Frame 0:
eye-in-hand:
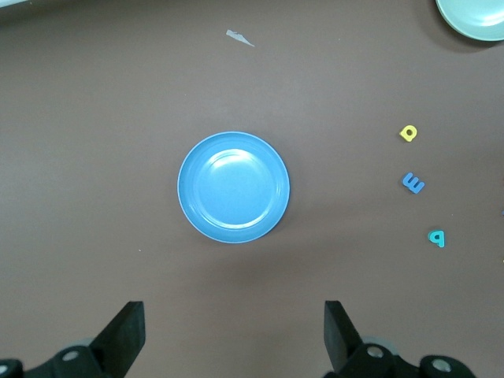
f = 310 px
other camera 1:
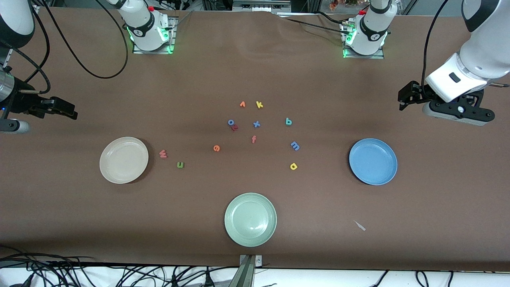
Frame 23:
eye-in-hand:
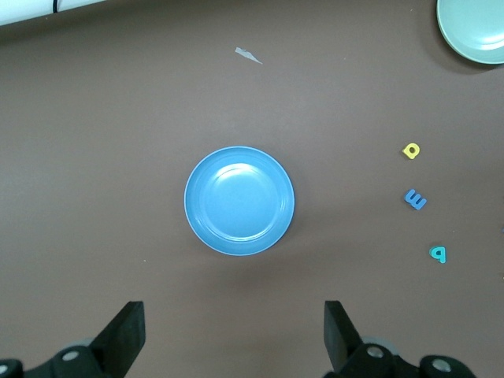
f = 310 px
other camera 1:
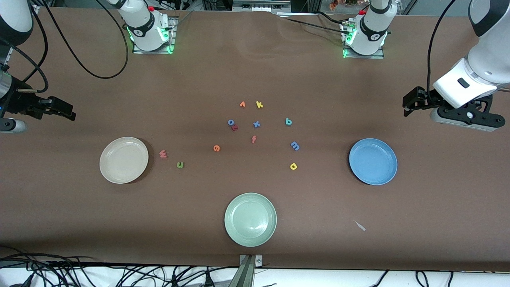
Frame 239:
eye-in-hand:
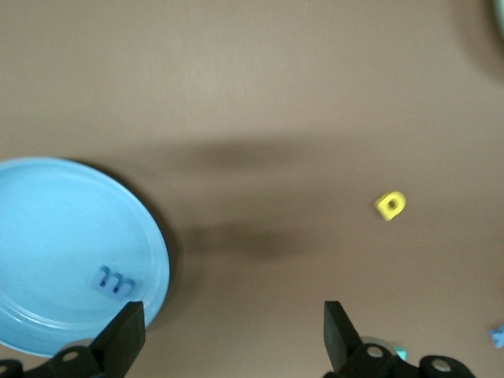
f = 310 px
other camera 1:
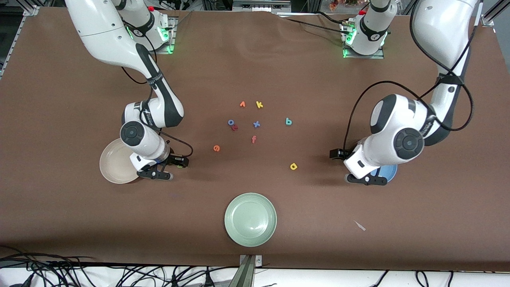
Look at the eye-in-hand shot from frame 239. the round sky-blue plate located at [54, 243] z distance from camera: 28.8 cm
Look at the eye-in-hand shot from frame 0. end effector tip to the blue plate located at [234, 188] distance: 39.6 cm
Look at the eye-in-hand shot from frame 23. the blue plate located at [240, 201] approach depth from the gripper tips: 40.2 cm
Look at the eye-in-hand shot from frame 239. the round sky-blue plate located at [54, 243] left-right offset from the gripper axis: 18.0 cm left
